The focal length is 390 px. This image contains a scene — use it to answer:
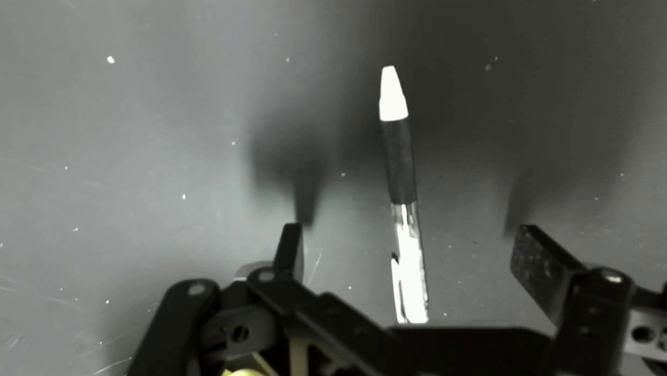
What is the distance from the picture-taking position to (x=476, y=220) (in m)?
0.173

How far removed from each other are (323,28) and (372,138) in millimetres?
46

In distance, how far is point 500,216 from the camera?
0.564ft

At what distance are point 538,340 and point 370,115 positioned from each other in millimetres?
98

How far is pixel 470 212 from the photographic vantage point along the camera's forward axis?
17.1cm

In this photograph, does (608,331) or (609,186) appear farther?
(609,186)

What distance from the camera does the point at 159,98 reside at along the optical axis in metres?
0.156

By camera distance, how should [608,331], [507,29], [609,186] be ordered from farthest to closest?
[609,186], [507,29], [608,331]

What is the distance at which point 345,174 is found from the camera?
0.166 meters

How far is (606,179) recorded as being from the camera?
0.165m

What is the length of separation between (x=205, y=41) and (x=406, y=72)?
0.250 ft

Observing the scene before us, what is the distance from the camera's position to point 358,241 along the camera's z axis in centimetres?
17.8

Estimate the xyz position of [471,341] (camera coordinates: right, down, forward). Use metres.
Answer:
(0.032, 0.036, 0.091)

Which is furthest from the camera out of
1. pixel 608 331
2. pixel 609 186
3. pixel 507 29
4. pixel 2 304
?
pixel 2 304

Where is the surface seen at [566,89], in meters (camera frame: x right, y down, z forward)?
(0.090, -0.038, 0.152)

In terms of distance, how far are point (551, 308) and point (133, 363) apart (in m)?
0.126

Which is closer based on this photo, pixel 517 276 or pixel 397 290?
pixel 517 276

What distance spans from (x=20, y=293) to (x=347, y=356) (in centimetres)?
19.3

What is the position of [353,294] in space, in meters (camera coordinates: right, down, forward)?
(0.010, 0.051, 0.188)

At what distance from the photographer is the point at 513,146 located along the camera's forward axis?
0.160 m

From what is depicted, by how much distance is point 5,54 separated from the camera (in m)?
0.152

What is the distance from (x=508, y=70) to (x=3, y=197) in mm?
218
